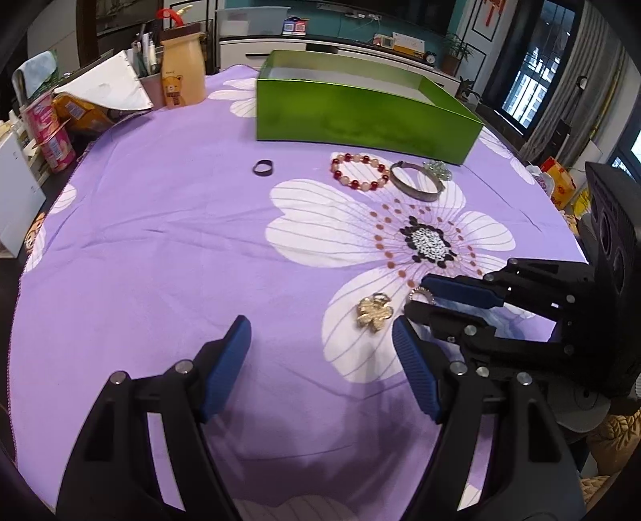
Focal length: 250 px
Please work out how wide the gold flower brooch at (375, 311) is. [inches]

1.0in

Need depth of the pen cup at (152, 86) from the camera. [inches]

9.9in

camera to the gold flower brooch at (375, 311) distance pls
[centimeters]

14.4cm

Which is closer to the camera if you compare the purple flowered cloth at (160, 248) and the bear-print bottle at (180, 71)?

the purple flowered cloth

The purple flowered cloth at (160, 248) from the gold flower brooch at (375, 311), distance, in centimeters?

15.8cm

